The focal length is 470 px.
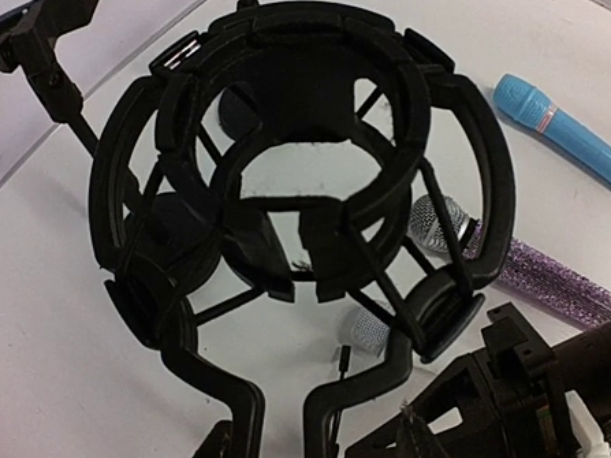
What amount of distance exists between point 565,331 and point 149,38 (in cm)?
62.6

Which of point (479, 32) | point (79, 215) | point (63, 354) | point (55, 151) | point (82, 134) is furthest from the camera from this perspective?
point (479, 32)

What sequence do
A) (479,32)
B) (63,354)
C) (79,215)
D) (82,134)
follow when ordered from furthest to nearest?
1. (479,32)
2. (79,215)
3. (63,354)
4. (82,134)

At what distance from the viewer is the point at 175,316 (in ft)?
0.304

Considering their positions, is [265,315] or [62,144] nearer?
[265,315]

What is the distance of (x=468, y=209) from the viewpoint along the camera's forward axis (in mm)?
441

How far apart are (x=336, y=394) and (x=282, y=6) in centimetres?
9.0

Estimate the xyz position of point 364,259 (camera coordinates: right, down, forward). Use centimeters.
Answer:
(1.2, 0.6, 9.3)

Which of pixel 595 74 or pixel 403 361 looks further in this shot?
pixel 595 74

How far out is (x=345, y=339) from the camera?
39.6cm

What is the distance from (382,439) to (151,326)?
0.524 feet

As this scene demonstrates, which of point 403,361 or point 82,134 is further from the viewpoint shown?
point 82,134

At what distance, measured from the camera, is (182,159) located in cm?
9.0

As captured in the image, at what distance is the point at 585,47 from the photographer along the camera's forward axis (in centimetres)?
53.4

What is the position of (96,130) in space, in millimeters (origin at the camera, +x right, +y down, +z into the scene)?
(-255, -117, 519)

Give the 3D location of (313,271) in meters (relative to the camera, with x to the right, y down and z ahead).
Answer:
(0.002, 0.009, 0.096)

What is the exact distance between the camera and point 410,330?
0.277 ft

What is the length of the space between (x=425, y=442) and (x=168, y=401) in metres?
0.350

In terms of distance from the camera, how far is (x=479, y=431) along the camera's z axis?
167 mm

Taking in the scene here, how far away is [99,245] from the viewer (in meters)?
0.094

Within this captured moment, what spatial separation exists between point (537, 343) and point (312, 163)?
1.095 feet

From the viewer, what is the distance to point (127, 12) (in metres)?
0.552

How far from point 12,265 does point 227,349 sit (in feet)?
0.877
